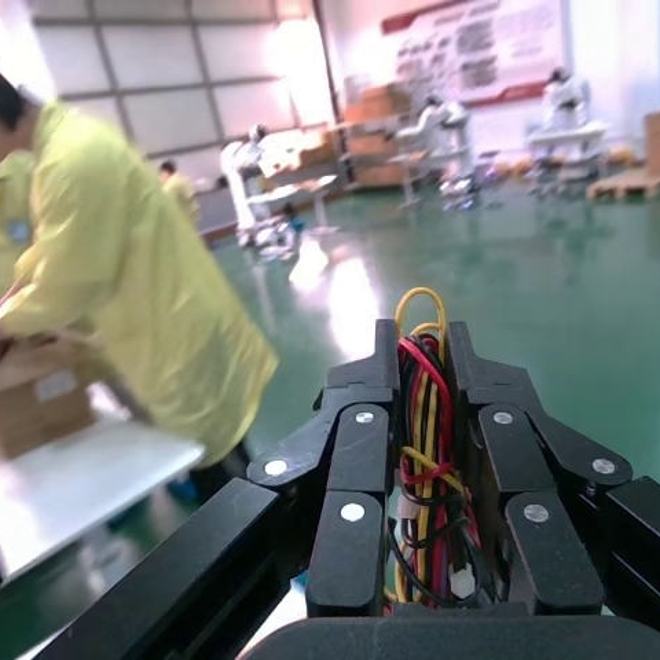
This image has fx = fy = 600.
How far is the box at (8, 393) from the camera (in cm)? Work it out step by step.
Actual size ≈ 26.3 cm
Endpoints: (2, 360), (19, 455)
Size in the image = √((19 − 2)² + (455 − 360)²) = 97 px
Depth = focal length × actual size / size in the image = 600 × 26.3 / 97 = 162.7 cm
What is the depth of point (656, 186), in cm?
602.8
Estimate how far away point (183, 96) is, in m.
6.579
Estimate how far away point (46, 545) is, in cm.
119.2
